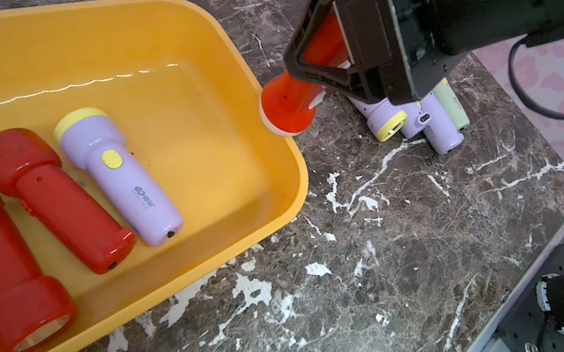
Estimate how far the surface at [269, 314] lies from the surface at [374, 127] in the physical scene.
(A) 0.247 m
(B) 0.780 m
(C) 1.385 m
(D) 0.439 m
A

How far does the camera sit from the surface at [370, 222]?
(A) 0.207 m
(B) 0.343 m
B

I'd like the distance from the camera to the surface at [28, 23].
(A) 0.167 m
(B) 0.065 m
(C) 0.104 m
(D) 0.268 m
D

